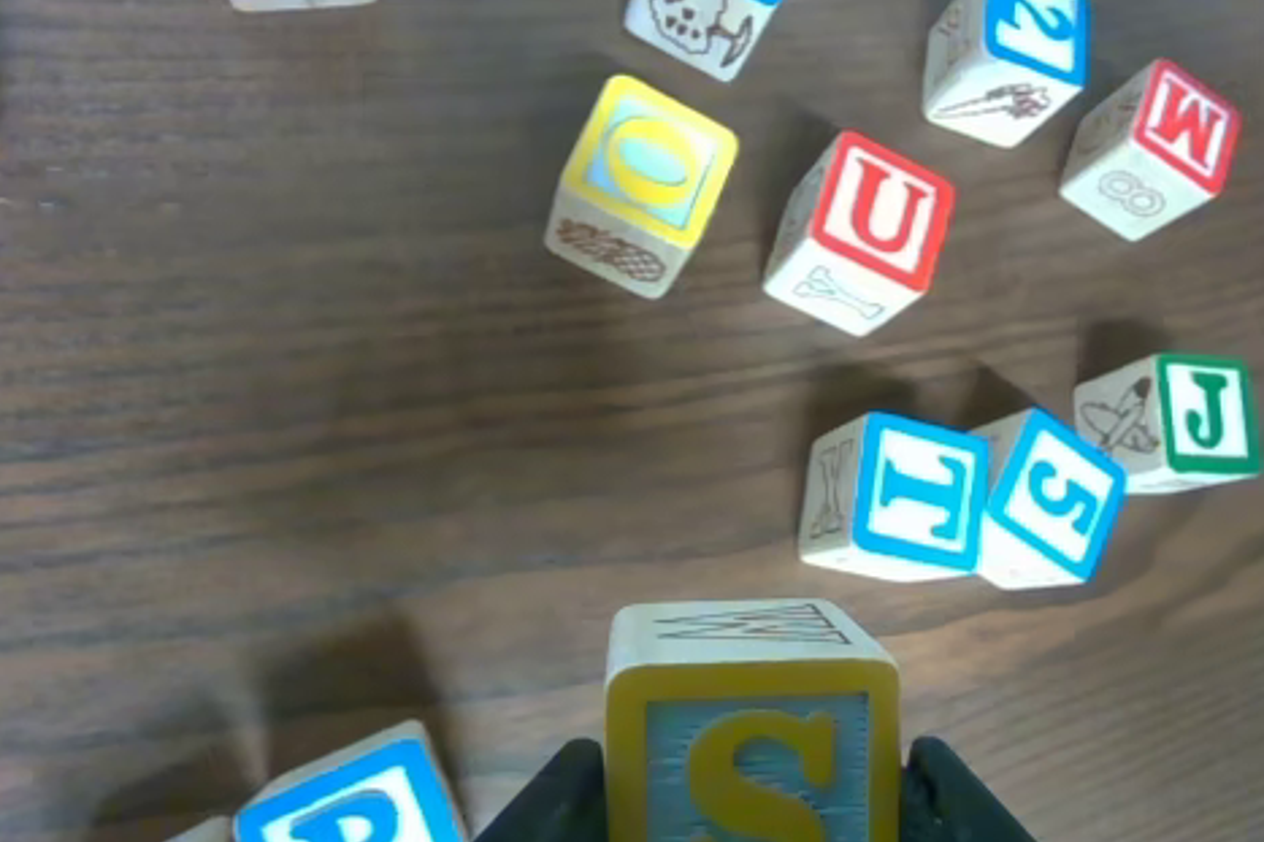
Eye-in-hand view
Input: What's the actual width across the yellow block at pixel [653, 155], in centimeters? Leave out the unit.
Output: 3.0
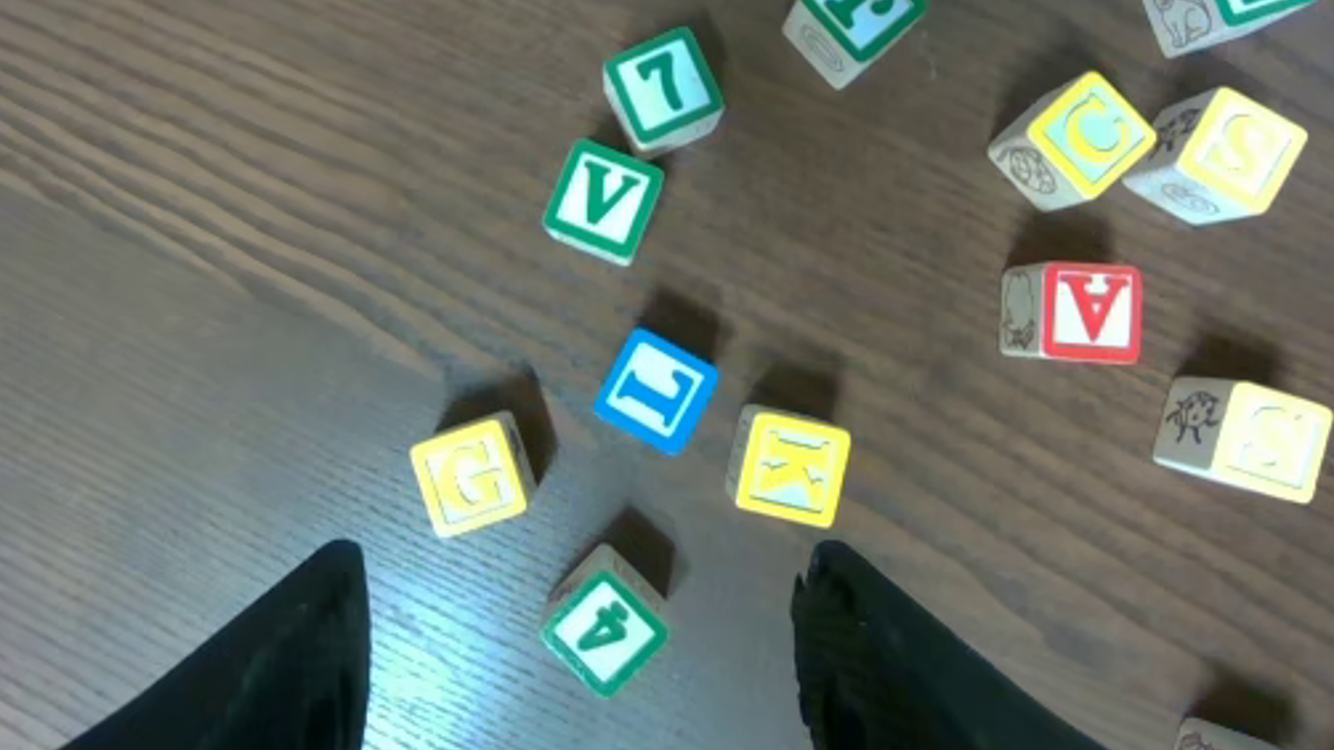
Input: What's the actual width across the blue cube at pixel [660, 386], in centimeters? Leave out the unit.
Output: 2.9
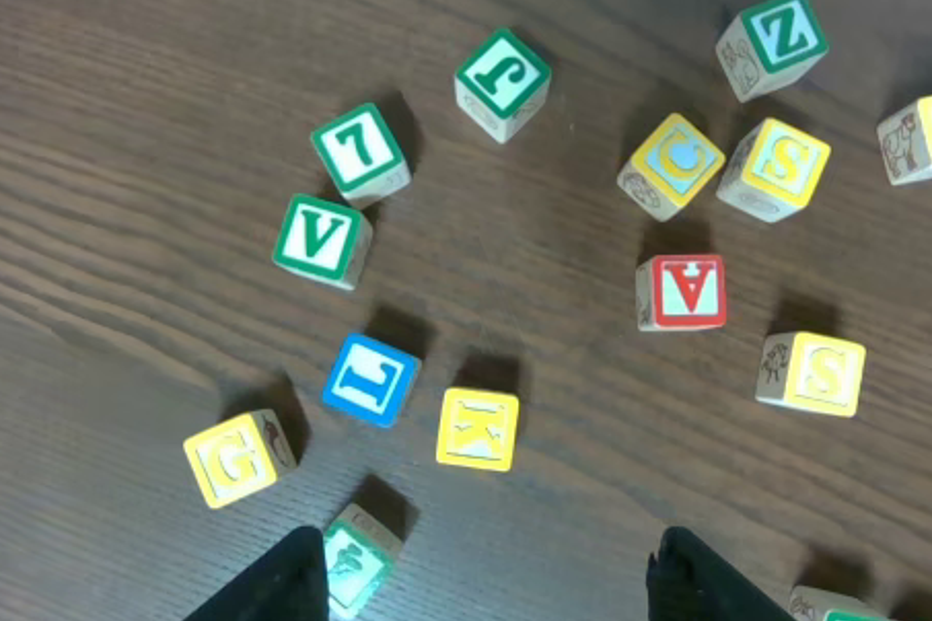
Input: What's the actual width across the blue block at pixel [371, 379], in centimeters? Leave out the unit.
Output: 3.1
